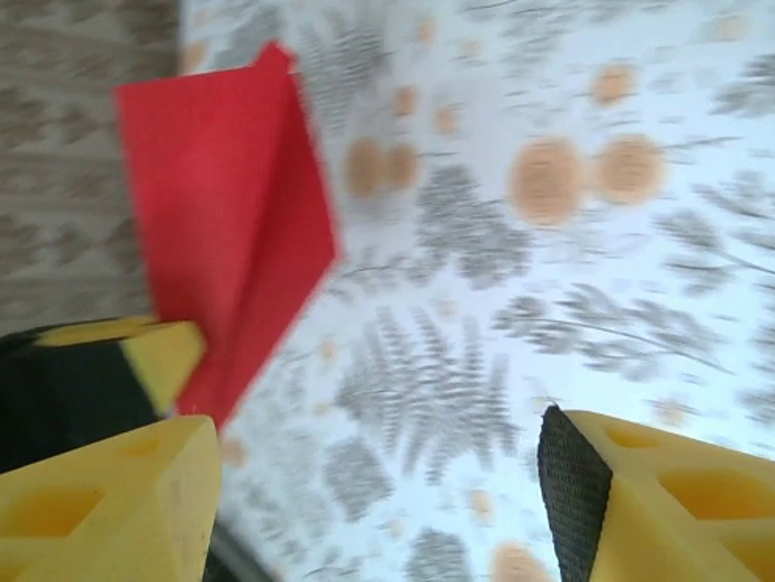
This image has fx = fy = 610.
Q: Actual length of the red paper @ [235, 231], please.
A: 133 millimetres
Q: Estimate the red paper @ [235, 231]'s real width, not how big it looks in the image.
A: 86 millimetres
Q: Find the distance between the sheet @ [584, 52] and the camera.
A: 272 millimetres
